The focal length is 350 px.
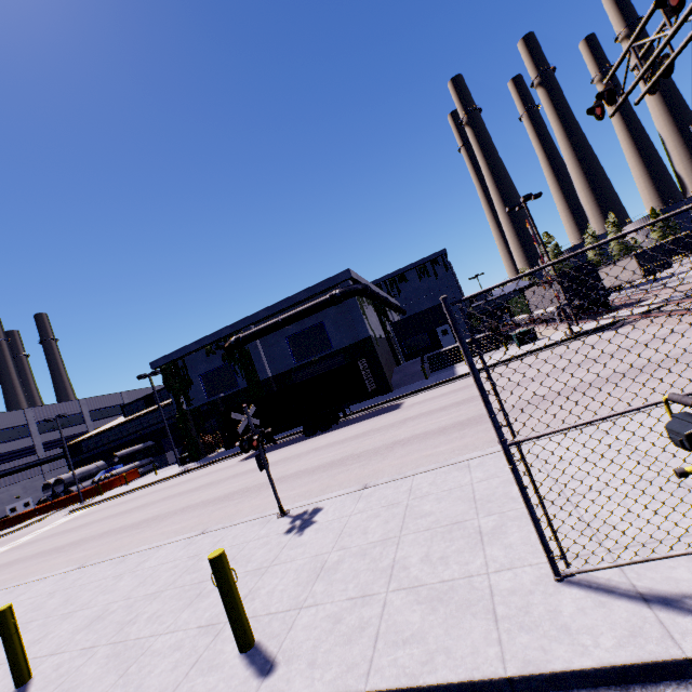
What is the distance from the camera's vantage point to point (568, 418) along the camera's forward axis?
8.51m

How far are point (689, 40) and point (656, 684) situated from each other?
1433 cm

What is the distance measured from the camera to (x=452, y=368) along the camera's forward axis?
96.0ft

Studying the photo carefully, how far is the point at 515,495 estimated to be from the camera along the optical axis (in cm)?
540

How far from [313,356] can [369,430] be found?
14.6 meters

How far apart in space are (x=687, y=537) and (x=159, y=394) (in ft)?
184

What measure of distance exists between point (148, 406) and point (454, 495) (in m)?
54.6

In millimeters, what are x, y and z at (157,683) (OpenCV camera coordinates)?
(-2313, 4143, 4242)

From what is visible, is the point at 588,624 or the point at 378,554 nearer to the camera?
the point at 588,624

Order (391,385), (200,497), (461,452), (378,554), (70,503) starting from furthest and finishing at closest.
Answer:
(70,503)
(391,385)
(200,497)
(461,452)
(378,554)

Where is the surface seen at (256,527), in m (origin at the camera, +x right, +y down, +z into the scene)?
(-2.19, 4.44, 8.48)

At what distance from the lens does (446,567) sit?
4355 millimetres

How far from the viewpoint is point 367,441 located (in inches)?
575

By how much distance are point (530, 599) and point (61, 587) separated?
40.4 feet

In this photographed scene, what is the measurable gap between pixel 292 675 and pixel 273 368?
28678 mm

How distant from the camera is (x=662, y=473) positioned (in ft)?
15.0

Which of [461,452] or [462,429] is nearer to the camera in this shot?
[461,452]

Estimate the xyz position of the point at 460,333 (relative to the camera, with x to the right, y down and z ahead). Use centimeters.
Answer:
(121, -13, 368)

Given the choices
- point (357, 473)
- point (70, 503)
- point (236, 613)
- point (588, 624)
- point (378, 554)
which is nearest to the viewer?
point (588, 624)

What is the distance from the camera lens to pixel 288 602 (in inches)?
192

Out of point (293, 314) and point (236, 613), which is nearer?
point (236, 613)

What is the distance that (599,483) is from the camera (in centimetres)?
487

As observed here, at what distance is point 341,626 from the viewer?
13.2ft
